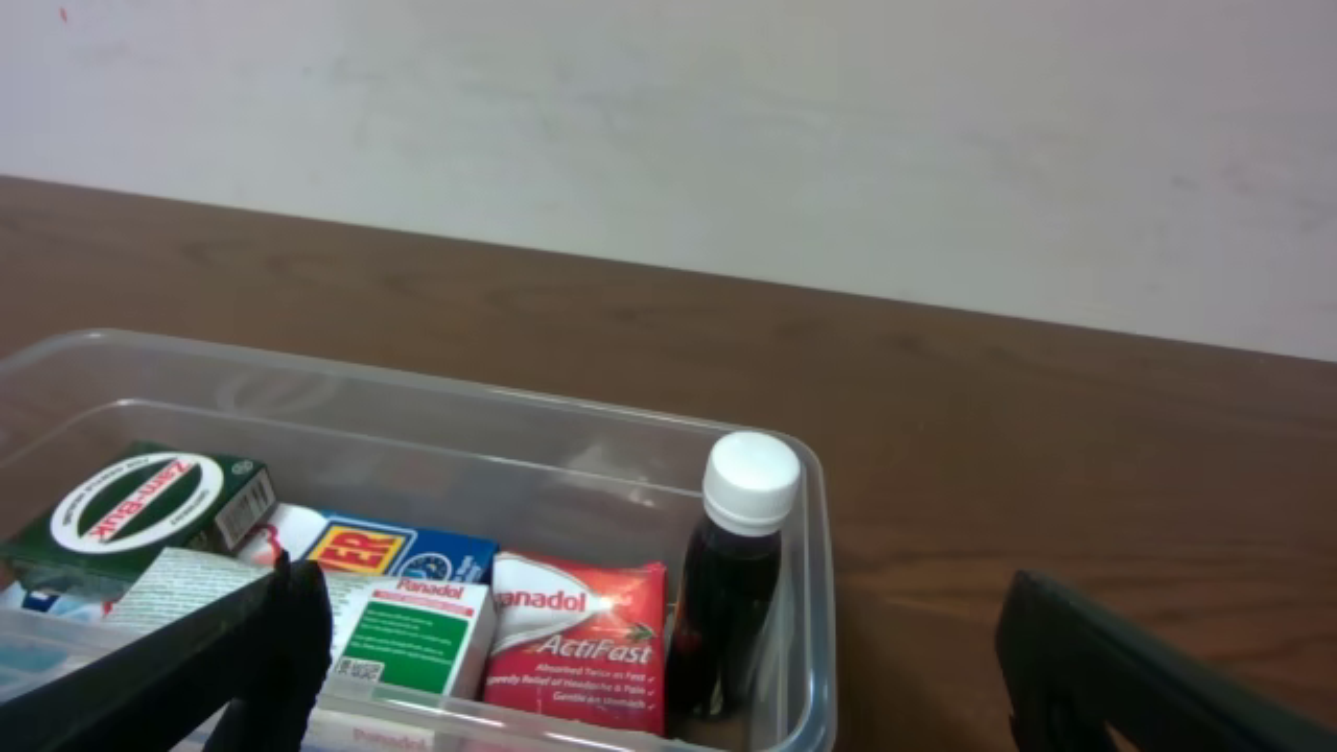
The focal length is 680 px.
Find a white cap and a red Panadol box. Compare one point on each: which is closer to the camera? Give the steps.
White cap: pixel (753, 481), depth: about 20.4 cm
Red Panadol box: pixel (575, 640), depth: about 23.6 cm
Depths: 20.4 < 23.6
Closer: white cap
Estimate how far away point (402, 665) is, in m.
0.202
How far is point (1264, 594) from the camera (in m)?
0.332
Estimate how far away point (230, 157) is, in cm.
65.8
